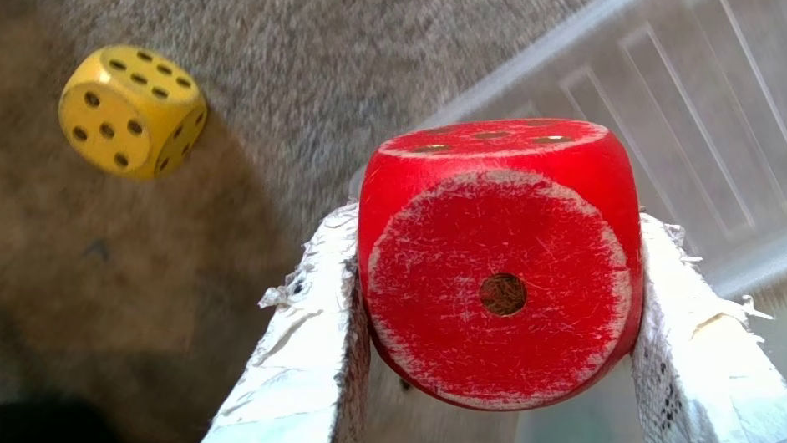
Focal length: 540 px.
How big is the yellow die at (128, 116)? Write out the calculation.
Physical size: about 6.6 cm
Edges: (101, 169), (160, 56)
Size in pixels = sqrt((160 - 101)^2 + (169 - 56)^2) = 127 px
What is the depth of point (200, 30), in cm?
28.2
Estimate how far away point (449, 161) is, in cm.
9.0
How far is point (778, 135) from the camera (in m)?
0.27
